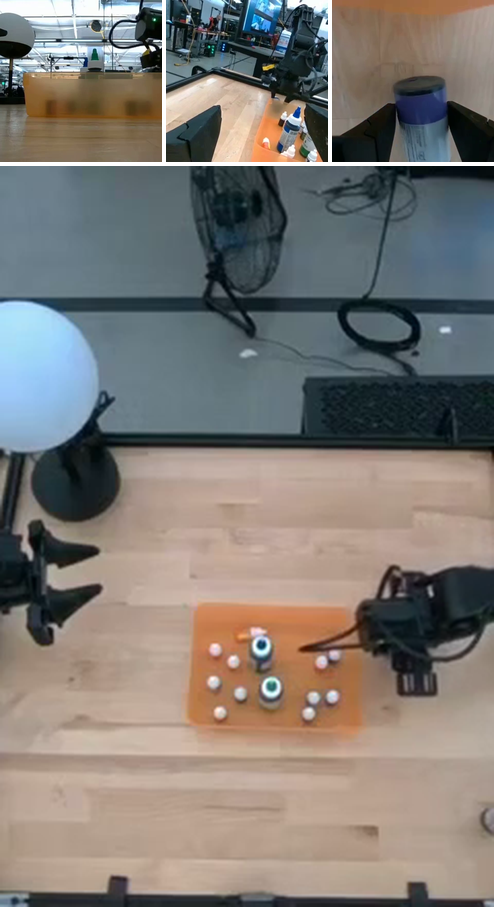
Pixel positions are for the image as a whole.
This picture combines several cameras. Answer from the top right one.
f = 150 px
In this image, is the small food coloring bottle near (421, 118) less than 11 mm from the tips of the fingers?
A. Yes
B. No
B. No
